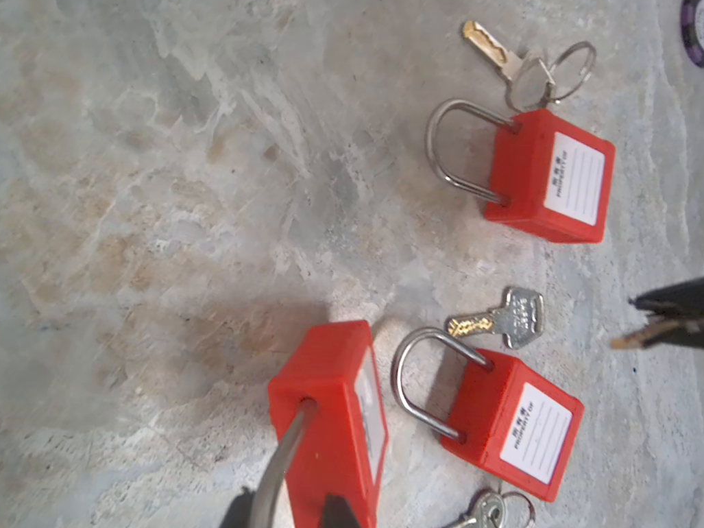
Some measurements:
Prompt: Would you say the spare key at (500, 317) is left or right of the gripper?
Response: In the photo, the spare key at (500, 317) is found to the right of the gripper.

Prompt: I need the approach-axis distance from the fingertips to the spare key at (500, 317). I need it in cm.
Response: For the fingertips to be even with the spare key at (500, 317), the arm must advance 9.4 centimetres.

